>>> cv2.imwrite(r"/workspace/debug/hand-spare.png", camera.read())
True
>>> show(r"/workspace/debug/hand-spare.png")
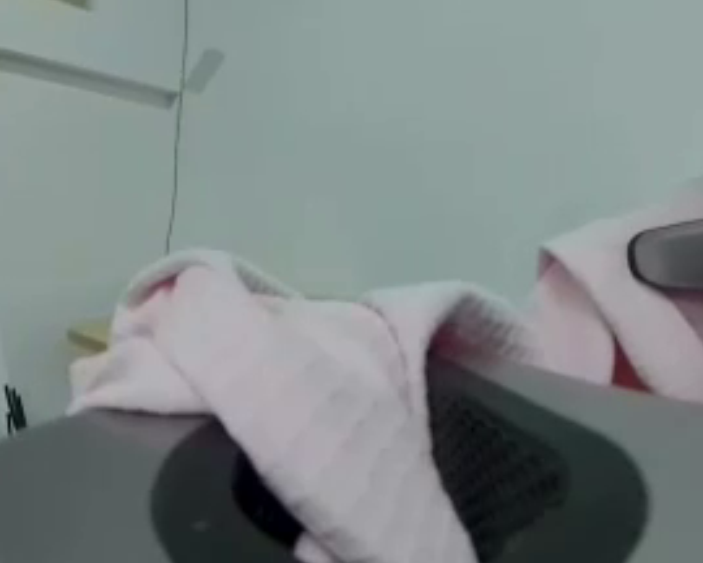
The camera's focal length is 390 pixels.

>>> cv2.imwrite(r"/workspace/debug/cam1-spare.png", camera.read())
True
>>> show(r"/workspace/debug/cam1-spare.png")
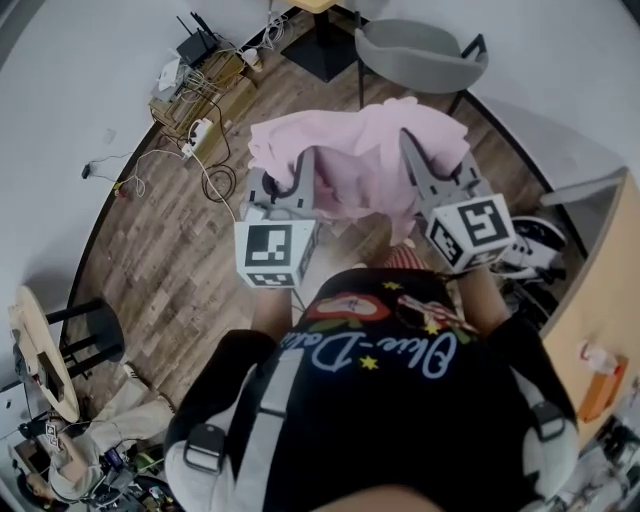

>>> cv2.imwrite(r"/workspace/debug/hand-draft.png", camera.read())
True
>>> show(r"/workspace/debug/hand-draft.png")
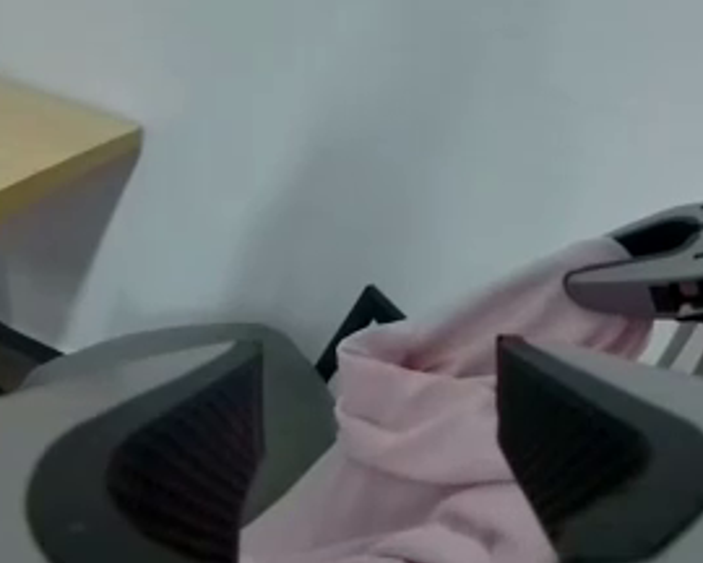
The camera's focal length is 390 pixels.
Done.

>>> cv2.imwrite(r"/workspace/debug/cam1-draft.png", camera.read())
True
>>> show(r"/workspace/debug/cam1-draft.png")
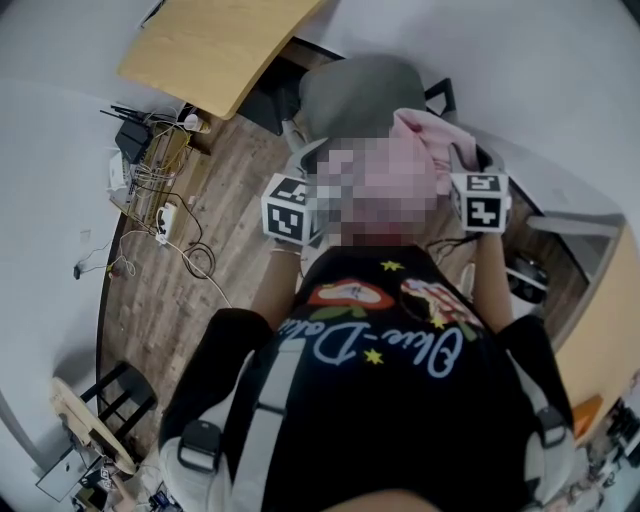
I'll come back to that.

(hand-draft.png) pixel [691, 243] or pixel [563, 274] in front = pixel [691, 243]
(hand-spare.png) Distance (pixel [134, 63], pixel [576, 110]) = 1484 mm
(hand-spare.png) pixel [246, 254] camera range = 1493 mm
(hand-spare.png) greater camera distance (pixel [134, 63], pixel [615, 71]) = pixel [134, 63]
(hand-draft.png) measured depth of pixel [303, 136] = 631 mm
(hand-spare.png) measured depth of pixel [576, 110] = 907 mm
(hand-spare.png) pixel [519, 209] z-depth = 1044 mm
